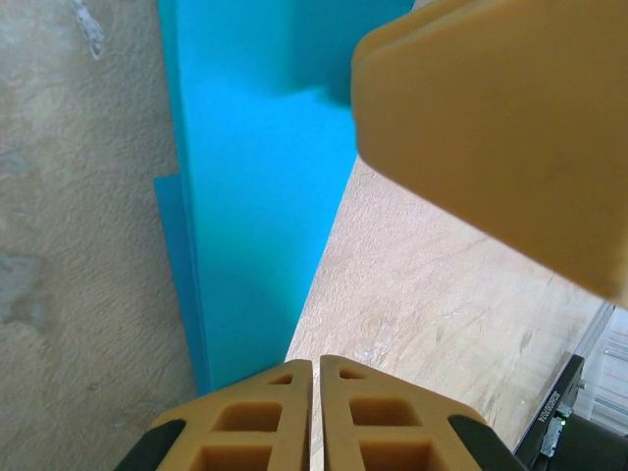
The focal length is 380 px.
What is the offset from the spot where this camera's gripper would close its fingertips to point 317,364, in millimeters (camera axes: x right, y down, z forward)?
(1, 5, 21)

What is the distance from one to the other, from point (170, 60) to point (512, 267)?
216 mm

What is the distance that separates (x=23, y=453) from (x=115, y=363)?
0.020 meters

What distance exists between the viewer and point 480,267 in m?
0.188

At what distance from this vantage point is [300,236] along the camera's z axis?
8.6 centimetres

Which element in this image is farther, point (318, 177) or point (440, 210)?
point (440, 210)

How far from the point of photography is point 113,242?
69 millimetres

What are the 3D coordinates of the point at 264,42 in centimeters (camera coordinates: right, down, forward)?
(-0.8, -3.5, 7.0)

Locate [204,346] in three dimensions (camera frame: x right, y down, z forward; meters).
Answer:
(-0.022, 0.024, 0.080)

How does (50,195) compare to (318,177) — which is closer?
(50,195)

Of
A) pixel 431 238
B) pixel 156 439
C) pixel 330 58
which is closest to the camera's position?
pixel 156 439

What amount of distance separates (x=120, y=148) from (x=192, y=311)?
3.4cm

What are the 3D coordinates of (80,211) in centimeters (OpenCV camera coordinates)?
(-3.9, -0.4, 6.5)

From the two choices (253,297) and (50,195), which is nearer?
(50,195)

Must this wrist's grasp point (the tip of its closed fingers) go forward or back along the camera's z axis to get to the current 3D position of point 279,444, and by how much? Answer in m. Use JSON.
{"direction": "back", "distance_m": 0.036}

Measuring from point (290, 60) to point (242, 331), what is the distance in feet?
0.186

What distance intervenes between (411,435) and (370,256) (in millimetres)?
69

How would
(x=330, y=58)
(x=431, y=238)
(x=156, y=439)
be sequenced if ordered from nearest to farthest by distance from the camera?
(x=156, y=439) → (x=330, y=58) → (x=431, y=238)

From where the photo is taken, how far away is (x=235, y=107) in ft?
0.229

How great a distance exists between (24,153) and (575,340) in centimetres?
51.4

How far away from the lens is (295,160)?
0.080 meters

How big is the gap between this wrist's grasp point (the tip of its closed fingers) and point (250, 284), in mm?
30

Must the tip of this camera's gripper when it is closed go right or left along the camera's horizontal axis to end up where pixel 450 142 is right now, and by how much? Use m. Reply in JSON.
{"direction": "right", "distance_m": 0.016}

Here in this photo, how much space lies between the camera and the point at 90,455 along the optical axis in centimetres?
7.5

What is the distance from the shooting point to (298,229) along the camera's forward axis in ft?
0.279

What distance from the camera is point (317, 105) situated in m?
0.081

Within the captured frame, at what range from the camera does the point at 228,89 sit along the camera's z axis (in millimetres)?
68
